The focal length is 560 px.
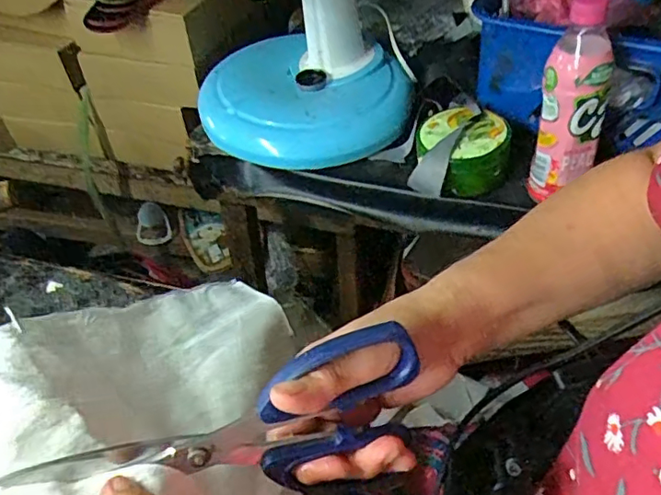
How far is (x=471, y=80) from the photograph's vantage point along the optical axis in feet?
2.337

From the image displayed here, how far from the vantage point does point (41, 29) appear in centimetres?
99.4

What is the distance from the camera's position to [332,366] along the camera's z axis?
0.820 ft

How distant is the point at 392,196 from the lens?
0.661m

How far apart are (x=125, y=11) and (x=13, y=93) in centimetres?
39.0

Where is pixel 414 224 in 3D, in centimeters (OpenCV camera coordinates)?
(10.1, -2.7, 66.3)

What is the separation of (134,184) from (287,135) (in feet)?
1.610

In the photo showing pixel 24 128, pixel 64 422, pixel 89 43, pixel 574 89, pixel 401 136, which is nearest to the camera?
pixel 64 422

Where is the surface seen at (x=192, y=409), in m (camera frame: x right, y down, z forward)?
(-0.085, 0.100, 0.341)

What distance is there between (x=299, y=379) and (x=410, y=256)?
29.84 inches

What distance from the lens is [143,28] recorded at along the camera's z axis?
0.822 m

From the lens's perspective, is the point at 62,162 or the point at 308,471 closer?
the point at 308,471

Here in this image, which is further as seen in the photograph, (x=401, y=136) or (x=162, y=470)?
(x=401, y=136)

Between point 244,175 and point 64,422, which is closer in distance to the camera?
point 64,422

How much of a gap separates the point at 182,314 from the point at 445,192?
33.6cm

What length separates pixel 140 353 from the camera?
353 mm

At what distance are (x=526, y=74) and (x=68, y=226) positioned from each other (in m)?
1.132

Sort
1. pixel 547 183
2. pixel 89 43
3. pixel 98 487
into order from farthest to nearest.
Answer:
1. pixel 89 43
2. pixel 547 183
3. pixel 98 487

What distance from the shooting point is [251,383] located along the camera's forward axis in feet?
1.216

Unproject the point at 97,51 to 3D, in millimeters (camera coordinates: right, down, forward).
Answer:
(-363, -306, 863)

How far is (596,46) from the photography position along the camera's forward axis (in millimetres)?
491

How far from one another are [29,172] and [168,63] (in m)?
0.524

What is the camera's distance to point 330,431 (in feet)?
0.909
